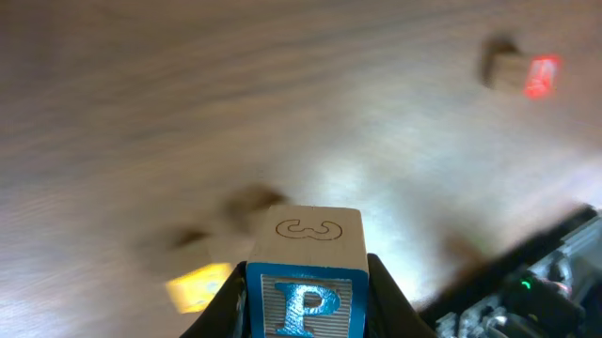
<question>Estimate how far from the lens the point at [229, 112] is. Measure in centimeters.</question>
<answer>18.0</answer>
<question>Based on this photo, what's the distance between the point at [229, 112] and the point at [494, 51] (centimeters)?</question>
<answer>22.2</answer>
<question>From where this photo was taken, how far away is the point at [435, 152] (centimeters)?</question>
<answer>26.8</answer>
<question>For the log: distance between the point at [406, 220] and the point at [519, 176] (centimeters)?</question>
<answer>16.2</answer>
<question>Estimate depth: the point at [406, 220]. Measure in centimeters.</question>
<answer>28.9</answer>
